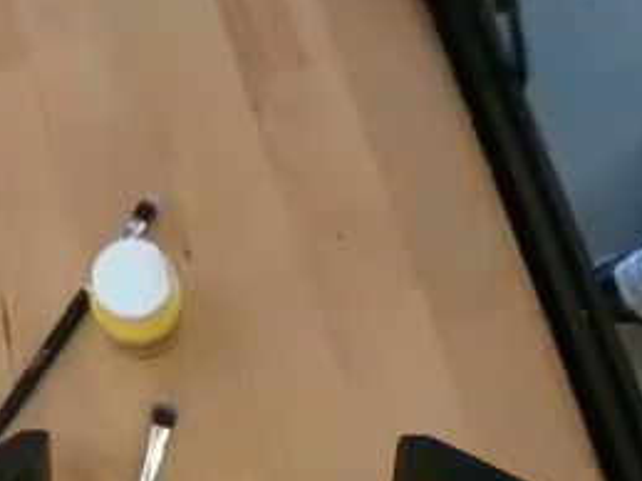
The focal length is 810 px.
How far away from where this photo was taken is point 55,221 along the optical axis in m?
0.357

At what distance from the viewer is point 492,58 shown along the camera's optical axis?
415 millimetres

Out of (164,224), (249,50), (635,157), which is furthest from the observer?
(635,157)

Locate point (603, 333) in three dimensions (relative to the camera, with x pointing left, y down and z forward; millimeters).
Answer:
(-122, 43, 387)

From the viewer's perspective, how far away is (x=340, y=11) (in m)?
0.412

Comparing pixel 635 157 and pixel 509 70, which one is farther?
pixel 635 157

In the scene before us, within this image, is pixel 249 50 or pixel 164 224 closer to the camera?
pixel 164 224

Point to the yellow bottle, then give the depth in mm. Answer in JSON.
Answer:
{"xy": [135, 293], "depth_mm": 255}

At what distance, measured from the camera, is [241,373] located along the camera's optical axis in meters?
0.354

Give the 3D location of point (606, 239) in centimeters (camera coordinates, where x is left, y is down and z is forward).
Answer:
(-41.6, 0.4, 132.9)

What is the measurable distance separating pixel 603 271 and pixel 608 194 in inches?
4.85

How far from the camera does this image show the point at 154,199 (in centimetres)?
36.8

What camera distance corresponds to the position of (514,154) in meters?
0.403

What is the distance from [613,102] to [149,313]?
1259 mm

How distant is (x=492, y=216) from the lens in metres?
0.397

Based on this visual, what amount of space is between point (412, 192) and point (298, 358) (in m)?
0.095

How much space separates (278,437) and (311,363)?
36mm

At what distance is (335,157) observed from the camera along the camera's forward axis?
391 millimetres
